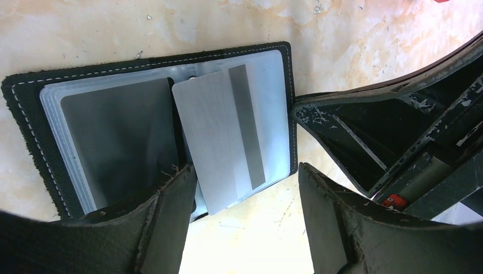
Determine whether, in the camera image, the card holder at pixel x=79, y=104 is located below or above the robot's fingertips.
above
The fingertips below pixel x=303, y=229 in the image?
no
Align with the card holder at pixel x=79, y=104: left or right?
left
